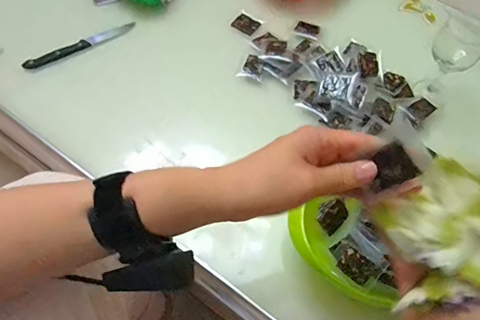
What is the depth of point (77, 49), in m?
0.62
